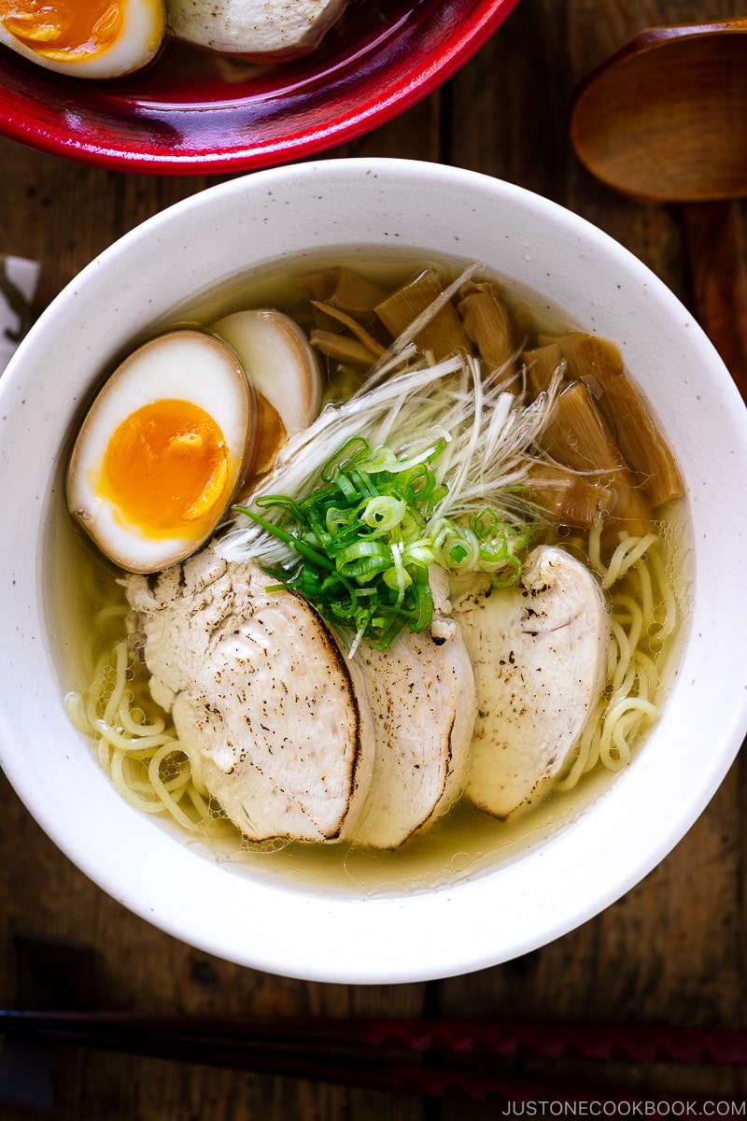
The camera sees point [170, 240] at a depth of 286mm.
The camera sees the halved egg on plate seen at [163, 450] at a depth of 310mm.
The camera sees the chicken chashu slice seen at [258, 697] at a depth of 312mm.
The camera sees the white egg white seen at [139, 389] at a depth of 308mm.
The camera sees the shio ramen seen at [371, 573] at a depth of 297mm.
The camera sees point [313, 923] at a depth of 303mm.
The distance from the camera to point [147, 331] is 312mm.
